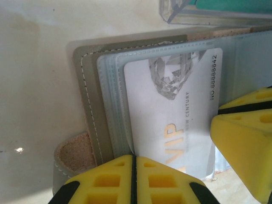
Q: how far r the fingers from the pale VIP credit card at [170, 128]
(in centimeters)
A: 3 cm.
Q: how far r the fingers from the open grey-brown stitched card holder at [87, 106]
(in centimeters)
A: 4 cm.
